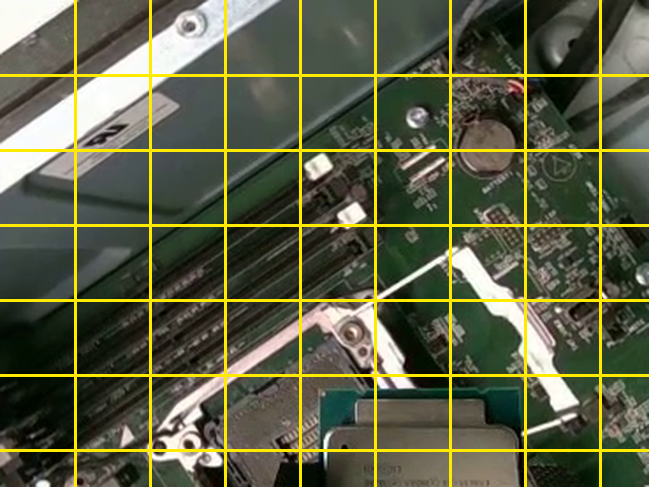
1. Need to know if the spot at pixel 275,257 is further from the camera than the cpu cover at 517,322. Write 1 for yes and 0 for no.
1
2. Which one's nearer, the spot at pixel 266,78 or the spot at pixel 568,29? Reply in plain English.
The spot at pixel 266,78, I think.
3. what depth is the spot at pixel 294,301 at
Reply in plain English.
10 inches or so.
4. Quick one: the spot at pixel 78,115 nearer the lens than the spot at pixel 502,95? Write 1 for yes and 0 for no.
1
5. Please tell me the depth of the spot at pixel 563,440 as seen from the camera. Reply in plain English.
Maybe 10 inches.
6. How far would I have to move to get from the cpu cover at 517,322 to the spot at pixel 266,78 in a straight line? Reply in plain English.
Around 4 inches, point to point.
